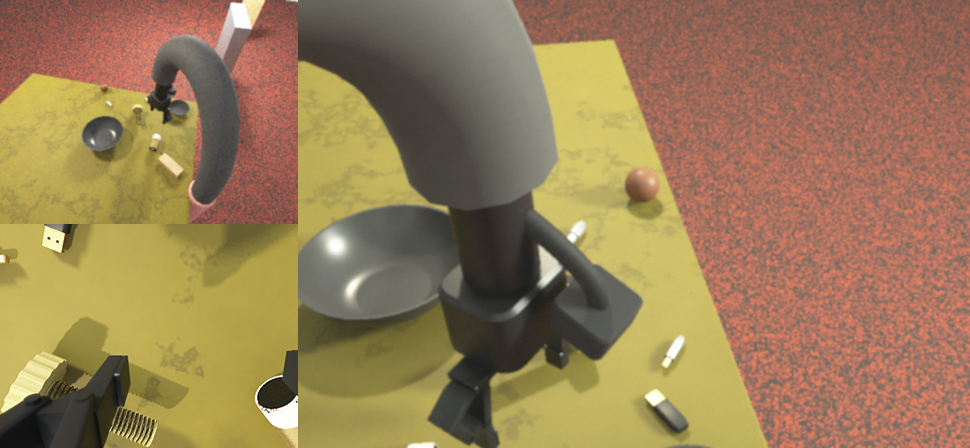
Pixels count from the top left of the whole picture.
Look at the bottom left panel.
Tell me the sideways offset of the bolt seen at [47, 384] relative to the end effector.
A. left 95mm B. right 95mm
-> A
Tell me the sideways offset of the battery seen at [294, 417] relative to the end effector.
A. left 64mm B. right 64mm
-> B
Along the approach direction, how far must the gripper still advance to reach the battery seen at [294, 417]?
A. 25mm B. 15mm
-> A
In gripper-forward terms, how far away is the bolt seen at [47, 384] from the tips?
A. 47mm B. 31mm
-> B
